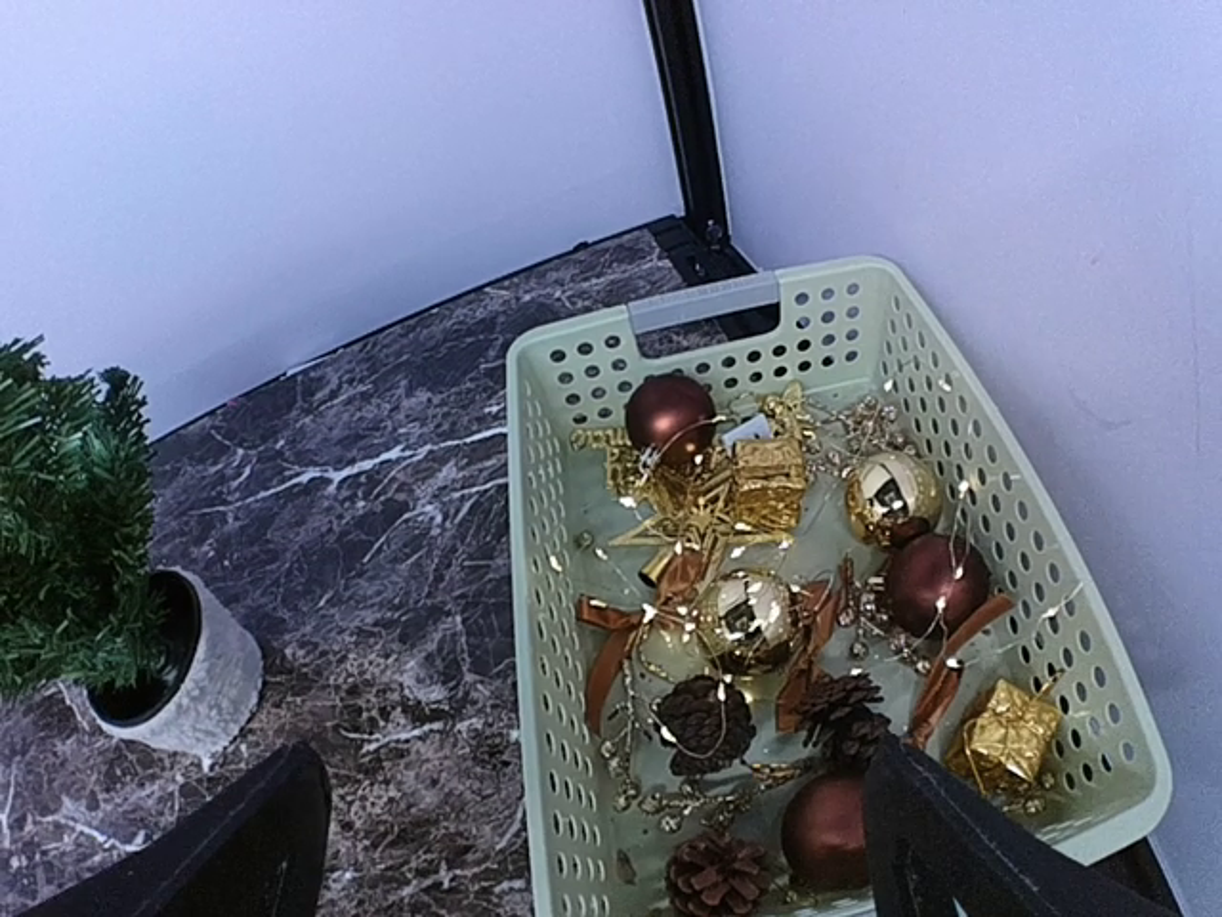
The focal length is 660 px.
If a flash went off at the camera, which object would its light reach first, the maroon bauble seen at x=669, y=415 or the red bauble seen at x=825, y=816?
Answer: The red bauble
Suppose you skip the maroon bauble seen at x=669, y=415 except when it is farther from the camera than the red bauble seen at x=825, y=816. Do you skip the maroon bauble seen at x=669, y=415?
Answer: No
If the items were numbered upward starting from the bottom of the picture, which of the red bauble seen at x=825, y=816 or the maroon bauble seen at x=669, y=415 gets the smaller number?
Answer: The red bauble
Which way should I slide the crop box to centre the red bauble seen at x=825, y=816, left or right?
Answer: Right
